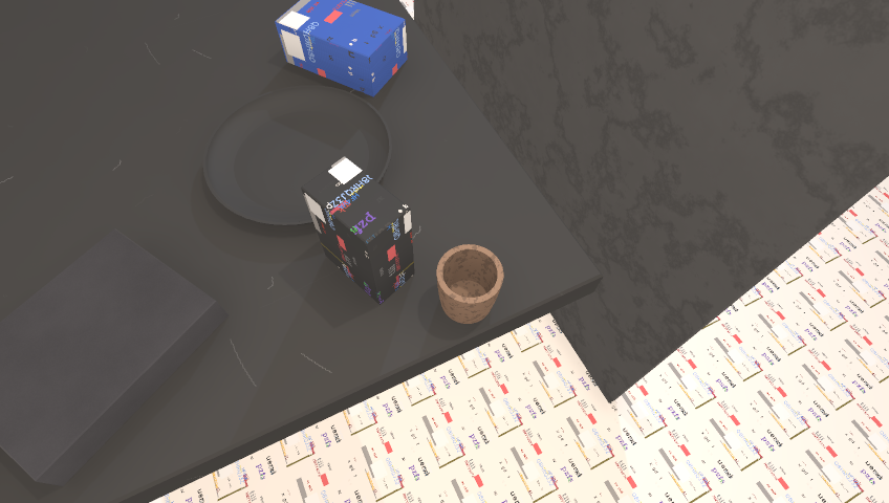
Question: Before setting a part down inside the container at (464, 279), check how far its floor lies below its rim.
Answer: 3.7 cm

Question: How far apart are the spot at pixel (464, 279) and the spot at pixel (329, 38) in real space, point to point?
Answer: 24.0 cm

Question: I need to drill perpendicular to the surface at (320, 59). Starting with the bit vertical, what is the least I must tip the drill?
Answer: 90°

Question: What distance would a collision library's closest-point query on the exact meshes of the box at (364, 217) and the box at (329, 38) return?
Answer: 14.1 cm

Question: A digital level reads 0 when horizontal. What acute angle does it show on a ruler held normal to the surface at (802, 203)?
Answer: 0°

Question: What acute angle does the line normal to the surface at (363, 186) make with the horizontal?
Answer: 90°

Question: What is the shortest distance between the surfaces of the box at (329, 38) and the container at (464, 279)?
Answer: 19.4 cm

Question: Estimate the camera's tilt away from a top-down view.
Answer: 31°

